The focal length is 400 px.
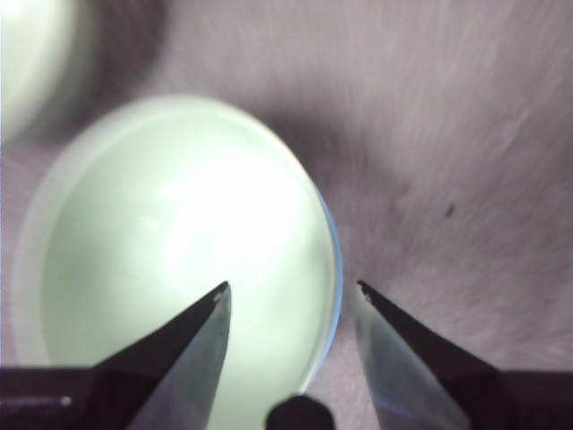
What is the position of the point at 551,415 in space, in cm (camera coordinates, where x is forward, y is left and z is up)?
(5.4, -3.5, -2.7)

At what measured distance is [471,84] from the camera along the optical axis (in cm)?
20.5

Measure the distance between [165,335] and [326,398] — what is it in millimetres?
139

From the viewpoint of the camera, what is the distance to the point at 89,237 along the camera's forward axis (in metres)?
0.193

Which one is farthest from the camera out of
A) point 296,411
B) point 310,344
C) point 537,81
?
point 537,81

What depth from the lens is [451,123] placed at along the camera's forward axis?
0.205 metres

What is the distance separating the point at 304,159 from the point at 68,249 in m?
0.123

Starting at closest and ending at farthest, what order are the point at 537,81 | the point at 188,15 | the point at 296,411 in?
1. the point at 296,411
2. the point at 537,81
3. the point at 188,15

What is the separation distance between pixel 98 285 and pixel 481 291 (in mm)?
186

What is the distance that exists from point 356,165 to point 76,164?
0.134 metres

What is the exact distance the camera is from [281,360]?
18.2cm

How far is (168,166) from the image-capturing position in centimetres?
19.4

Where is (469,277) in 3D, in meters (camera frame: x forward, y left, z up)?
(0.199, -0.086, -0.031)

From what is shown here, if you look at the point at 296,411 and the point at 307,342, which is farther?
the point at 307,342

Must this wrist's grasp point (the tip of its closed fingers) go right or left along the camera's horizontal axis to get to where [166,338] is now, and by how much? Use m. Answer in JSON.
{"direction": "left", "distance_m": 0.029}

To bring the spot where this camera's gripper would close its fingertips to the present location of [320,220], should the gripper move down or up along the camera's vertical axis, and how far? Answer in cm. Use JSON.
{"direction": "up", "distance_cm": 2.3}

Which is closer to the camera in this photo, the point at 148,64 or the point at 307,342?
the point at 307,342

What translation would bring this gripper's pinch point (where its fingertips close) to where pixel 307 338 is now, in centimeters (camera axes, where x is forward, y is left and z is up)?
(4.3, -0.6, -2.9)

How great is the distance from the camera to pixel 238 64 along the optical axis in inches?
8.97

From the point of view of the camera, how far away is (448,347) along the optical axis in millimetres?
90

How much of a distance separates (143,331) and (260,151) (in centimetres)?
10.8

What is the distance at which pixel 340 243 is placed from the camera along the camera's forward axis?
0.210 metres

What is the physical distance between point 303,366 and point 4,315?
191 mm

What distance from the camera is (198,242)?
213 mm

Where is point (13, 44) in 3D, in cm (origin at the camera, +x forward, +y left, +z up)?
(24.6, 17.1, 10.3)

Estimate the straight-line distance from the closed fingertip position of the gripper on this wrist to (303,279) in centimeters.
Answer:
5.8
